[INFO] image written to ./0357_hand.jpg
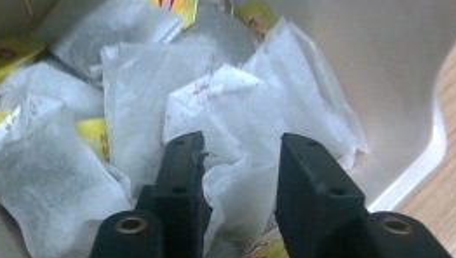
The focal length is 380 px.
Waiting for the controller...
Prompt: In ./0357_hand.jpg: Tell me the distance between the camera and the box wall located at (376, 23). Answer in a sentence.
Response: The camera sees the box wall located at (376, 23) at a depth of 4.9 inches.

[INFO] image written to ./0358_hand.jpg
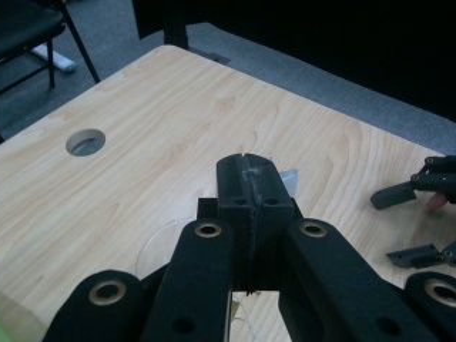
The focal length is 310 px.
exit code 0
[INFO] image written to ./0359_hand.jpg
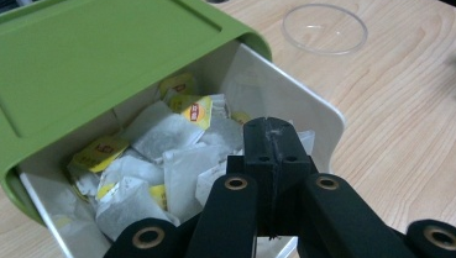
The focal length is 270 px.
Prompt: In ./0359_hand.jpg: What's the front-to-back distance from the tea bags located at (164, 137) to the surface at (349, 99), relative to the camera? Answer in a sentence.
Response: The range offset of the surface at (349, 99) beyond the tea bags located at (164, 137) is 4.2 inches.

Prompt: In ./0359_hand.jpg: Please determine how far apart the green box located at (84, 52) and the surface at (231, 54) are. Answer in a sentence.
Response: The actual distance between the green box located at (84, 52) and the surface at (231, 54) is close to 3.5 inches.

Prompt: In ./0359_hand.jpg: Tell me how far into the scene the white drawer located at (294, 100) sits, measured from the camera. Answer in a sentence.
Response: The scene depth at the white drawer located at (294, 100) is 6.2 inches.

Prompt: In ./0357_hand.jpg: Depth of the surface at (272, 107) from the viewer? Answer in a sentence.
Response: The surface at (272, 107) is at a depth of 5.2 inches.

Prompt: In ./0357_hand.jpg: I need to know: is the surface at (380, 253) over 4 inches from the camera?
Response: Nope.

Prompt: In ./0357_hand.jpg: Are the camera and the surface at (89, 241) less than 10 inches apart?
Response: Yep.

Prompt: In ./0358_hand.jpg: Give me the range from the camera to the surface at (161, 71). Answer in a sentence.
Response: From the lens, the surface at (161, 71) is about 19.4 inches away.

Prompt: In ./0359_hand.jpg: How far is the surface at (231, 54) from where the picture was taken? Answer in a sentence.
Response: The surface at (231, 54) appears at a camera distance of 7.0 inches.

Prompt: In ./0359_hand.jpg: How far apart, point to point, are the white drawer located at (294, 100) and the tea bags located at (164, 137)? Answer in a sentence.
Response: The direct distance between the white drawer located at (294, 100) and the tea bags located at (164, 137) works out to 3.6 inches.

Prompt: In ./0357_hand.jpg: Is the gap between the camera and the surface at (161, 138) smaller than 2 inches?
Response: Nope.

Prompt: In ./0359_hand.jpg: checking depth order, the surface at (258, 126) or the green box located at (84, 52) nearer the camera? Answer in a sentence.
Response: Comparing the surface at (258, 126) and the green box located at (84, 52), the smaller distance from the camera belongs to the surface at (258, 126).

